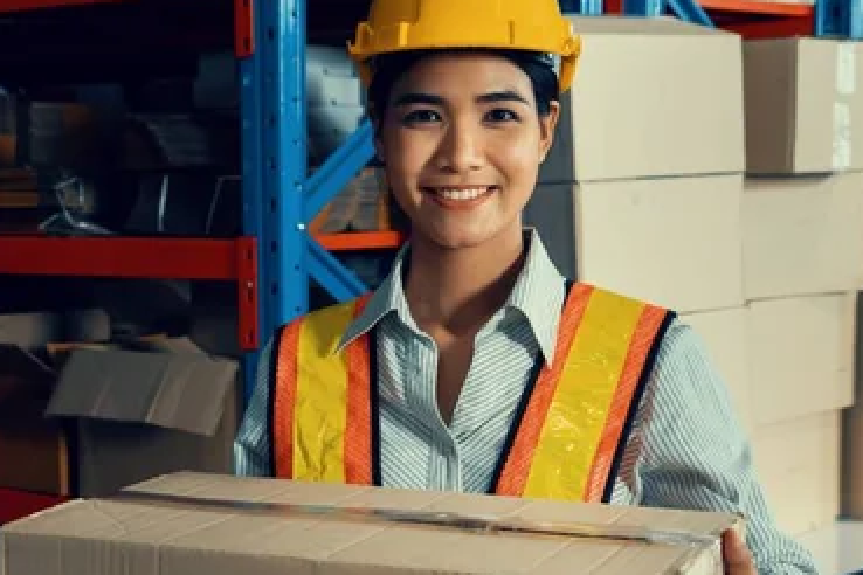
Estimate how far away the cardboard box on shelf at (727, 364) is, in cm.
323.8
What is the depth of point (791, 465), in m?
3.604
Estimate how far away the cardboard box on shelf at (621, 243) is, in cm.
308.7
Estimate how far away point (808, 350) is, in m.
3.527
